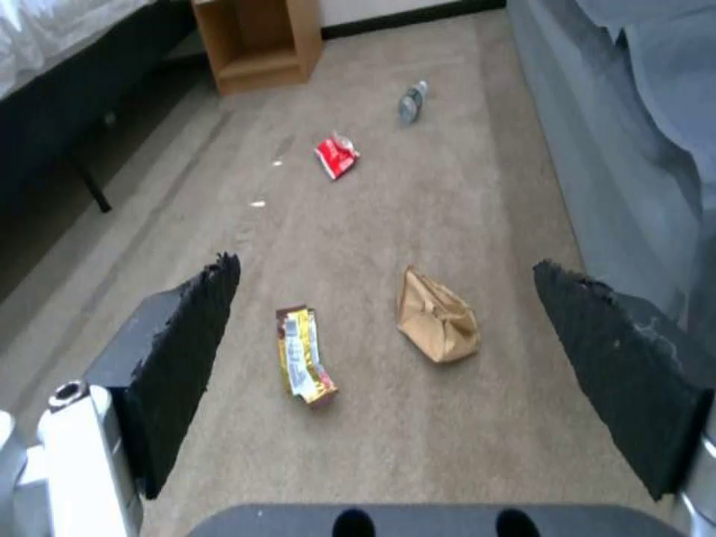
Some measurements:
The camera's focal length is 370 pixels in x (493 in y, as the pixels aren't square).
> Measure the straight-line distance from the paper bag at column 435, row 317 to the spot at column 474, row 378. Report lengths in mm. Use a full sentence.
The segment joining the paper bag at column 435, row 317 and the spot at column 474, row 378 has a length of 96 millimeters.
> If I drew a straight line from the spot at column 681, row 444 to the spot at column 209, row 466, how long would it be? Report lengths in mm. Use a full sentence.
The distance of the spot at column 681, row 444 from the spot at column 209, row 466 is about 630 millimeters.
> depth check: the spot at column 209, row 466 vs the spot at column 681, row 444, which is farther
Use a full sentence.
Ranking the spot at column 209, row 466 and the spot at column 681, row 444 by depth, the farther comes out as the spot at column 209, row 466.
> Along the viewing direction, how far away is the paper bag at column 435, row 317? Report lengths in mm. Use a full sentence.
The range from the camera to the paper bag at column 435, row 317 is 604 millimeters.
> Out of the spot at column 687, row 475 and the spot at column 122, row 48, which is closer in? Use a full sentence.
The nearer to the camera, of the spot at column 687, row 475 and the spot at column 122, row 48, is the spot at column 687, row 475.
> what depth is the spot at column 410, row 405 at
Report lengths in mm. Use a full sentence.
The picture puts the spot at column 410, row 405 at a depth of 579 millimeters.
